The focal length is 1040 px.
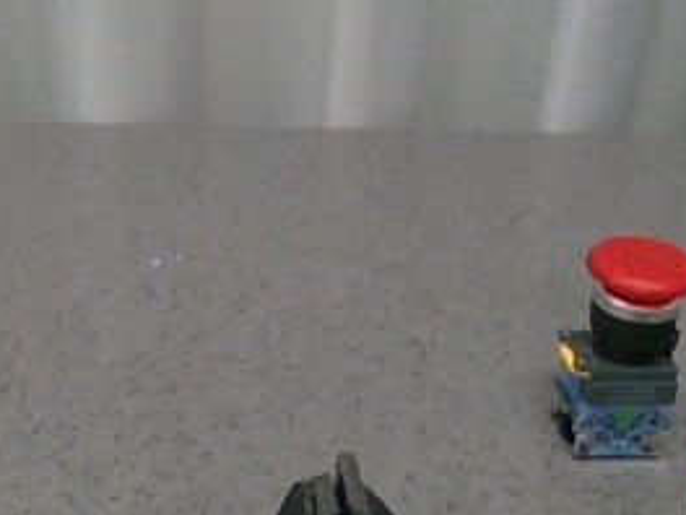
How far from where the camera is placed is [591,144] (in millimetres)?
696

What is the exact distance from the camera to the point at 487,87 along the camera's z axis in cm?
69.3

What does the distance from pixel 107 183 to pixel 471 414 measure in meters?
0.28

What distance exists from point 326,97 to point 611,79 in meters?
0.18

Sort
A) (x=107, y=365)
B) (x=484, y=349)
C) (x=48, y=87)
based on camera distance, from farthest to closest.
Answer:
(x=48, y=87) → (x=484, y=349) → (x=107, y=365)

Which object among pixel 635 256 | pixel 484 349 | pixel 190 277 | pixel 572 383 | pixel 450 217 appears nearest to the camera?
pixel 635 256

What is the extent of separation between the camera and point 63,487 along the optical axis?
355mm

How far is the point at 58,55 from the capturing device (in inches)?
25.73

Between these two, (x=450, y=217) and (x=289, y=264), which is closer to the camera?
(x=289, y=264)

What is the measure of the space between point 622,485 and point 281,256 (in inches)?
8.28

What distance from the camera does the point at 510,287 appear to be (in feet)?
1.67

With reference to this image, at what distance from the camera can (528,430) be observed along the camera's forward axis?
407 mm

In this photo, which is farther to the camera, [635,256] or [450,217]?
[450,217]

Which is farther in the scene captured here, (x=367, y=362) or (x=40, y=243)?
(x=40, y=243)

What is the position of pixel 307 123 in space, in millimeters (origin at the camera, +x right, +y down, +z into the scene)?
(-24, -87, 683)

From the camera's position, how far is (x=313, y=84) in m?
0.67

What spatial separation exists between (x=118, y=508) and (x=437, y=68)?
0.42m

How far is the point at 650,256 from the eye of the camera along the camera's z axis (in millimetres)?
374

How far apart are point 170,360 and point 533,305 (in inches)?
6.83

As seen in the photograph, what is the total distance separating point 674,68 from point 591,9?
0.08m

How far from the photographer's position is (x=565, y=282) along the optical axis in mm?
518

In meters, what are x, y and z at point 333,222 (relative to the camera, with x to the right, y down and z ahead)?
(-0.006, -0.019, 0.565)

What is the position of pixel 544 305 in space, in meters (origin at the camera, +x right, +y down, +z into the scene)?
(0.092, 0.023, 0.496)
